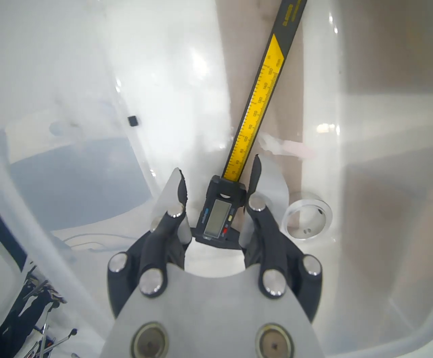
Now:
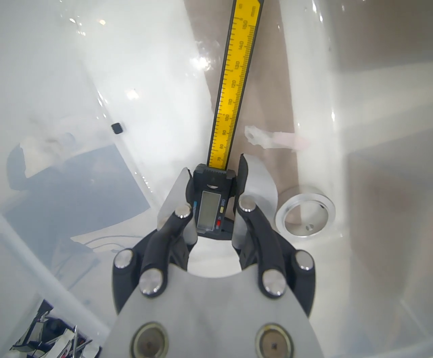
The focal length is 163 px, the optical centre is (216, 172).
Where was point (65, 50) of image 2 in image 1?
[88, 37]
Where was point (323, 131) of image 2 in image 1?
[328, 143]
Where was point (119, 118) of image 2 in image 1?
[136, 111]
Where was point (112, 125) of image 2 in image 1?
[128, 117]
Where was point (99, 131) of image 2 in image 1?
[114, 121]
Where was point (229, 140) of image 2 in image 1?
[249, 147]
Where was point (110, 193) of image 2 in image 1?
[115, 186]
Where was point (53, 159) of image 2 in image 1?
[57, 146]
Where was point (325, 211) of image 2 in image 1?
[323, 216]
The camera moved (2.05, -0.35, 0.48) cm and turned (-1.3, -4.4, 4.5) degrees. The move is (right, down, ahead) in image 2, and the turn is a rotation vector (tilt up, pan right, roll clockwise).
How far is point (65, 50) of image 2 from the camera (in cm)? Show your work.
In image 1: (88, 37)
Lens distortion: too large to triangulate
Estimated depth ~ 11.4 cm
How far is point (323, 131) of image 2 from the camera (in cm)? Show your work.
In image 1: (328, 143)
Lens distortion: small
Without the rotation = (328, 143) rotated by (1.3, 4.4, -4.5) degrees = (345, 128)
Disparity in x = 345 - 323 = 22 px
Pixels from centre = 345 - 216 = 129 px
Depth = (focal length * move right - pixels from centre * move ahead) / disparity = (163 * 2.05 - 129 * 0.48) / 22 = (334.15 - 61.92) / 22 = 272.23 / 22 = 12.4 cm
